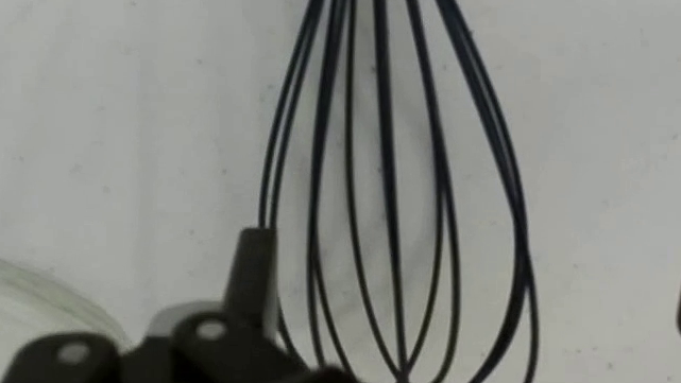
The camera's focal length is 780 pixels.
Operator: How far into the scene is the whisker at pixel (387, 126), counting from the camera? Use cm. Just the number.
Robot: 20.5
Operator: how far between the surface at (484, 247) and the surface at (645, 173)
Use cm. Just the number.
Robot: 5.1
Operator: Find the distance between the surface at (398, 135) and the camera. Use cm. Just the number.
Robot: 20.9
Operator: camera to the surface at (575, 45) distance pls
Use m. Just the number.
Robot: 0.210
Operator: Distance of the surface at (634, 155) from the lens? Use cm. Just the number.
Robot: 22.1
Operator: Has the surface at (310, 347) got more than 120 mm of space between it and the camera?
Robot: Yes.
